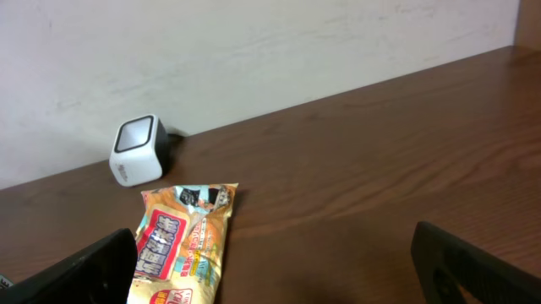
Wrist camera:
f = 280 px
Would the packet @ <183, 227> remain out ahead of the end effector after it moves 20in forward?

No.

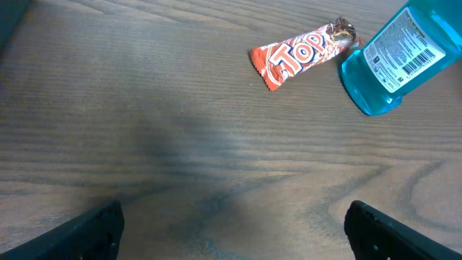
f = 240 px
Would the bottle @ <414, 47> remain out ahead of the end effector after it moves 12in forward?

No.

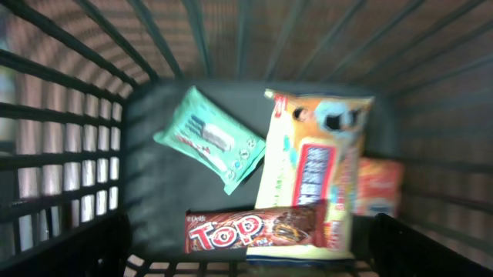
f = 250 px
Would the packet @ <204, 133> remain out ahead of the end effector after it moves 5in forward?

Yes.

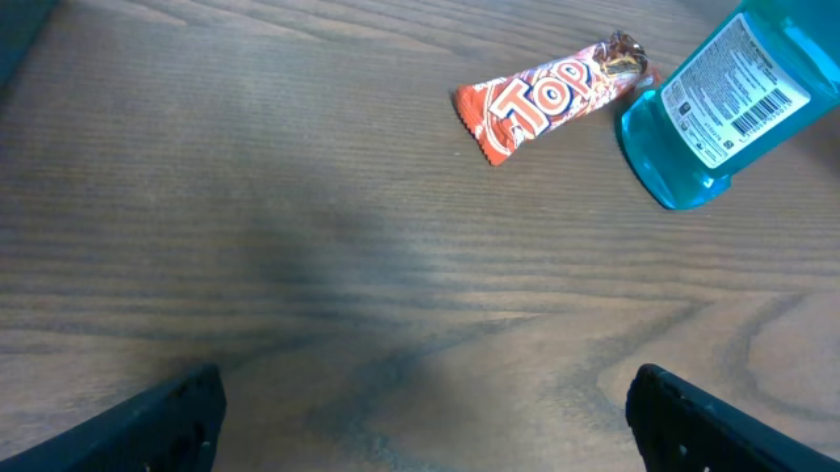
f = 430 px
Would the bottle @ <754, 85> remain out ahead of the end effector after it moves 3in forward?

Yes.

